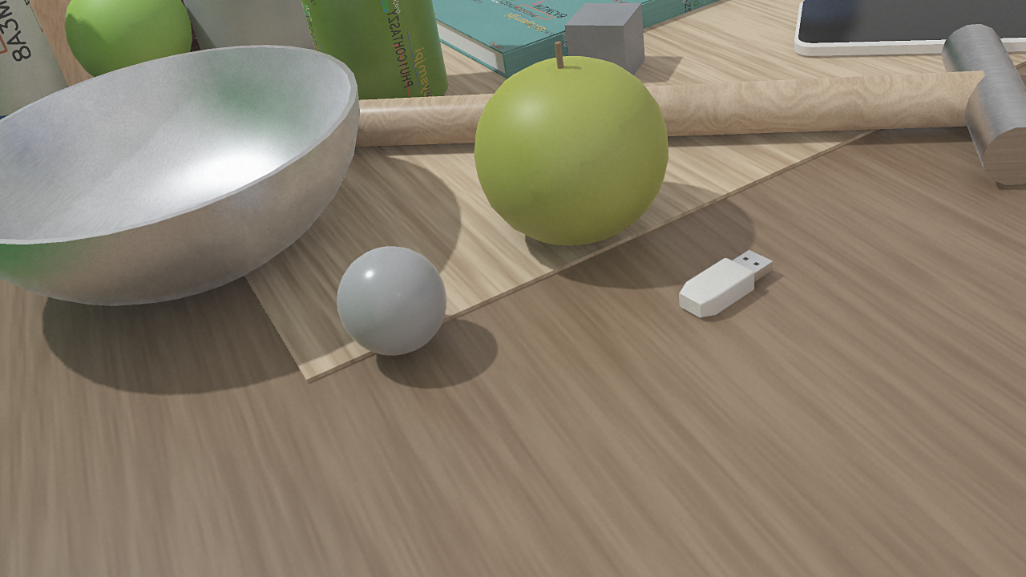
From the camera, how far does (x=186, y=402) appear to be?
1.144 feet

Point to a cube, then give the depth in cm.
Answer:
(607, 34), 50.6 cm

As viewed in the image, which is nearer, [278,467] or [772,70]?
[278,467]

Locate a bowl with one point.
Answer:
(170,165)

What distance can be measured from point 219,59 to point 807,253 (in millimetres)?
308

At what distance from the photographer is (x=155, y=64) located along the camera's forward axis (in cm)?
47.7

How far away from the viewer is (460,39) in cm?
59.1

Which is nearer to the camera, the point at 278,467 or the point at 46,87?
the point at 278,467

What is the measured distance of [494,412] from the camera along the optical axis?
1.050ft

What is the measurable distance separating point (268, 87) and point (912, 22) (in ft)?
1.151

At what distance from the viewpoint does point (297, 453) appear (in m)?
0.318

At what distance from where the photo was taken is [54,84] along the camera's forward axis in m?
0.596

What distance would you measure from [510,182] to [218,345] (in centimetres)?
13.6

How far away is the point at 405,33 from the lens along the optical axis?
1.617ft

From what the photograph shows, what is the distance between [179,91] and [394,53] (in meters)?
0.114

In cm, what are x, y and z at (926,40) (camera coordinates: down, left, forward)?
(-13.1, -21.8, 49.0)

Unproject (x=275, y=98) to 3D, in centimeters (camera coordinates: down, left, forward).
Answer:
(-9.8, 12.2, 47.8)

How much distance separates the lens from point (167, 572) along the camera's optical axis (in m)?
0.283

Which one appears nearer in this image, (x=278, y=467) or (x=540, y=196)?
(x=278, y=467)
